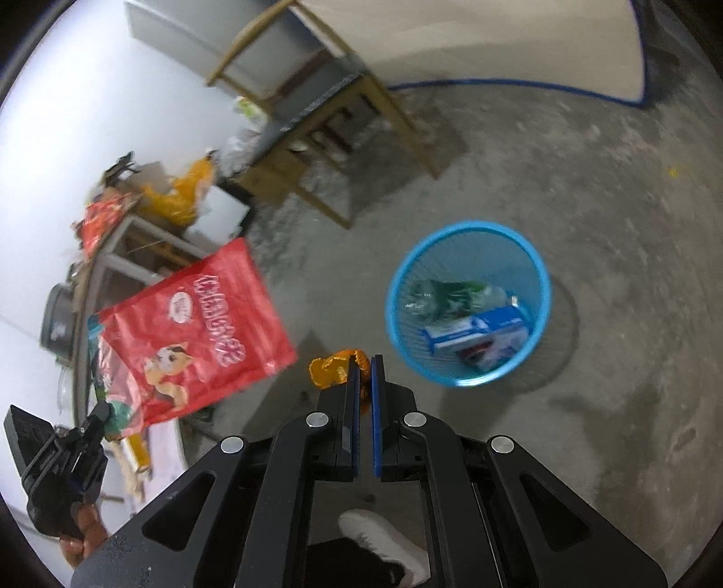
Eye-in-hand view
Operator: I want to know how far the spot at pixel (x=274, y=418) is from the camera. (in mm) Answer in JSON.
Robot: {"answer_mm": 777}
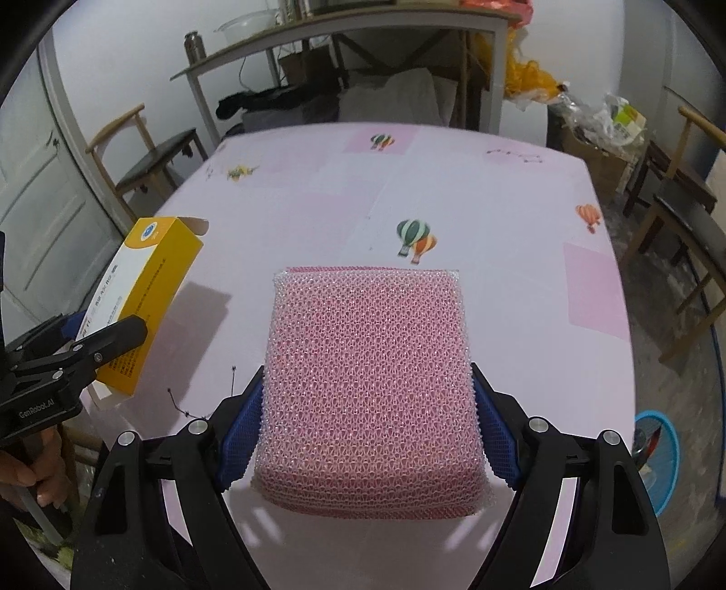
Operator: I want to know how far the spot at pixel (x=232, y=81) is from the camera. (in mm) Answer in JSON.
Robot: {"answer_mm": 983}
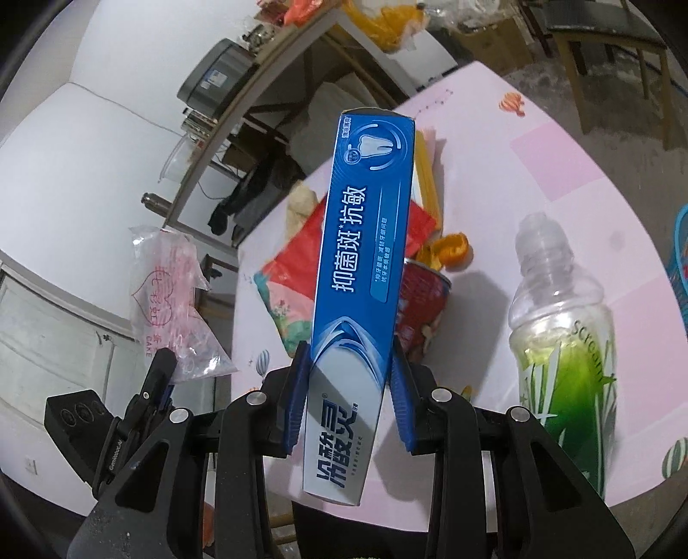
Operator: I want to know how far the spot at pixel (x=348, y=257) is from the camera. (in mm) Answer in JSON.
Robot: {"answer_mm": 100}
